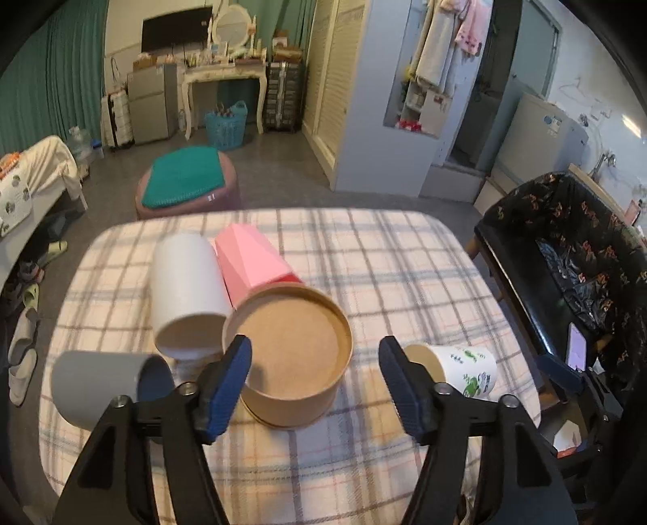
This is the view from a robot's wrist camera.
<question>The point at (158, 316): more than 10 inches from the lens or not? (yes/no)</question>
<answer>no</answer>
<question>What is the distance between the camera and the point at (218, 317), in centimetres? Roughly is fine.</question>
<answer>About 17 centimetres from the camera.</answer>
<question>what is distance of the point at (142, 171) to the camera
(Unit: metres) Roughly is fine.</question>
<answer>The depth is 1.42 metres.</answer>
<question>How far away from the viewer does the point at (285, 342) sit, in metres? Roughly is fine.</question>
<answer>0.14 metres.</answer>
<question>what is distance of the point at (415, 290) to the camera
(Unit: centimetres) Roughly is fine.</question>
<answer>The point at (415, 290) sits about 28 centimetres away.</answer>
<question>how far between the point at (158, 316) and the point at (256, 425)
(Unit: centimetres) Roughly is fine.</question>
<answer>roughly 11 centimetres</answer>
